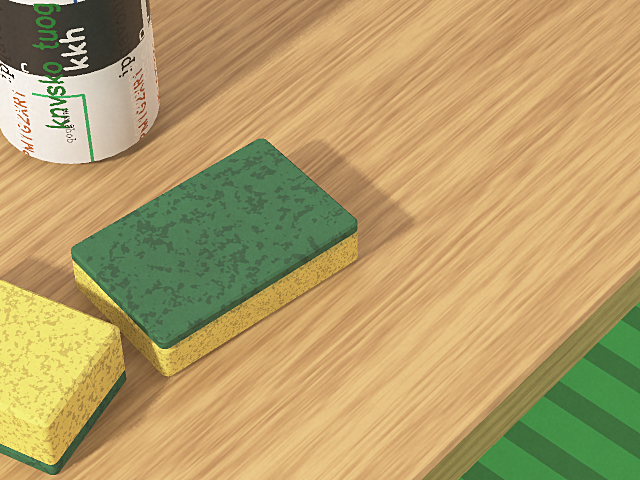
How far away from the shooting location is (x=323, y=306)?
0.84m

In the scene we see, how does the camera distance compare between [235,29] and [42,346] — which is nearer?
[42,346]

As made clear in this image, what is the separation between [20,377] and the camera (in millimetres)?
772

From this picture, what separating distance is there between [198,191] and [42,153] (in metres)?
0.08

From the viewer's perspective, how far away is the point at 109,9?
0.83 m

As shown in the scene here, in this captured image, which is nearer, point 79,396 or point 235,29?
point 79,396

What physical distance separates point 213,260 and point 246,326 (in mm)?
31

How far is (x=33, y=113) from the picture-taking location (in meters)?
0.87

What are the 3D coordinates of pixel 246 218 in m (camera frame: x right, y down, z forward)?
(-0.031, -0.009, 0.839)

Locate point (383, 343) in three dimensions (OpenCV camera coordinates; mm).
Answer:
(26, 43, 825)

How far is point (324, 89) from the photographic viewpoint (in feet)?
3.04

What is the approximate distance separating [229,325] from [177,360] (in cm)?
2.7

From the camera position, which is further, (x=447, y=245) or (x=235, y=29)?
(x=235, y=29)

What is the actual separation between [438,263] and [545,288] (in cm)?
4.7

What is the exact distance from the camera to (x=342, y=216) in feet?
2.75

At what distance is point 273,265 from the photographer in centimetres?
82.1

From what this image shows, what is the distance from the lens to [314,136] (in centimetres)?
90.5

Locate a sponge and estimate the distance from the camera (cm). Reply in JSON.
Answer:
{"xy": [214, 255], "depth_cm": 82.5}
